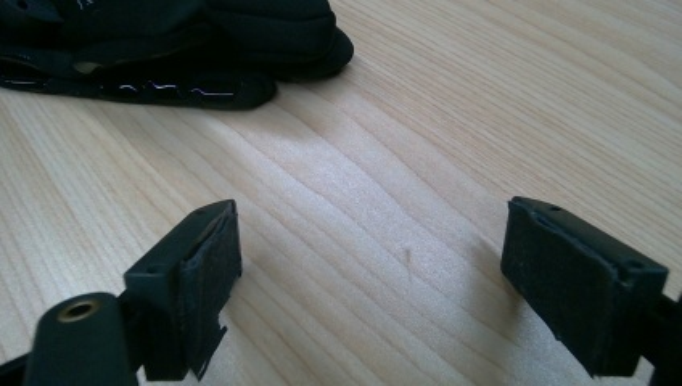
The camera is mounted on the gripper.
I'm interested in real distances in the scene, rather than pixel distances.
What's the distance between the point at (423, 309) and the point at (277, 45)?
4.0 inches

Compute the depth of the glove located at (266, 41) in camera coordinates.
4.9 inches

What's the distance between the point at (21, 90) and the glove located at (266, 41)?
4.0 inches

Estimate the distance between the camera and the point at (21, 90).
5.4 inches

